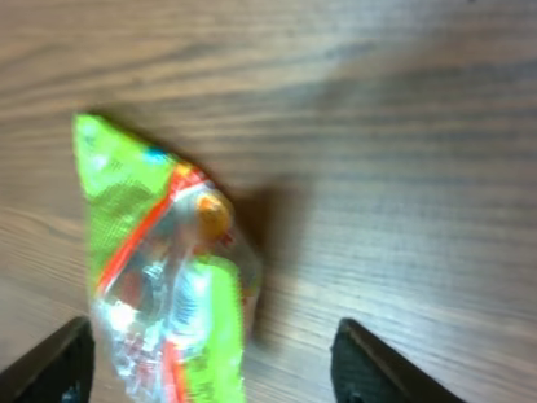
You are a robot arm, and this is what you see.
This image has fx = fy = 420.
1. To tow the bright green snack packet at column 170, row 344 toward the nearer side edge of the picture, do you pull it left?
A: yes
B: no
A
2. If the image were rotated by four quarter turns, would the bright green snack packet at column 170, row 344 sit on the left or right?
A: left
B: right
A
